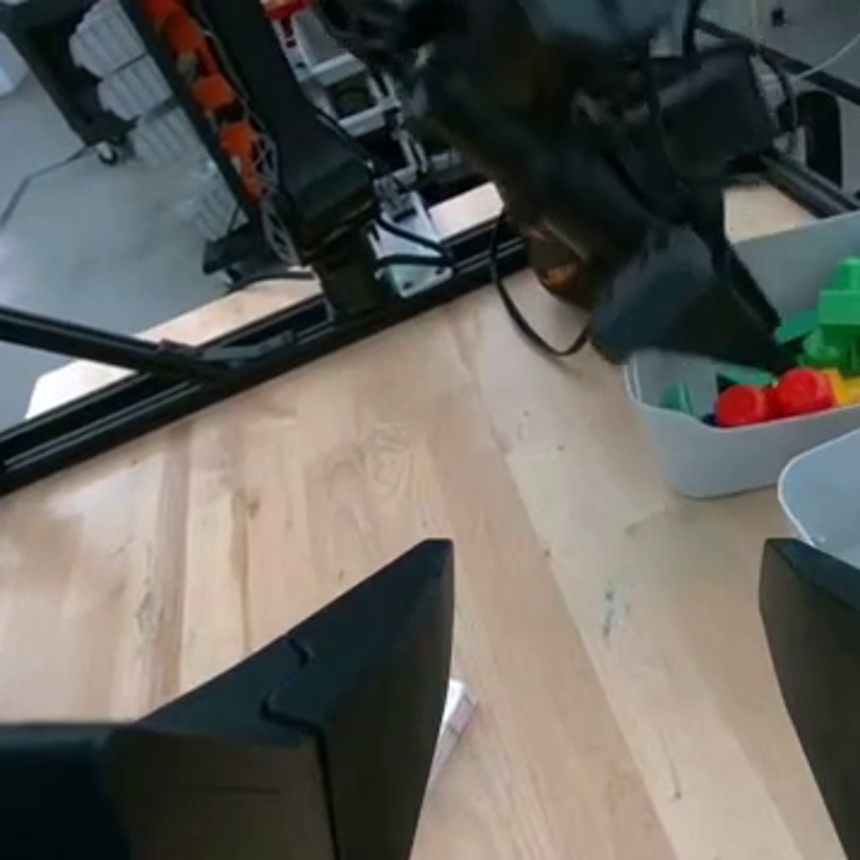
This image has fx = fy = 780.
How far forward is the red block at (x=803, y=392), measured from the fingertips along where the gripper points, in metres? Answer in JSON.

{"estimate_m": 0.291}

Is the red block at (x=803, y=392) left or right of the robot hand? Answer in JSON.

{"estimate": "right"}

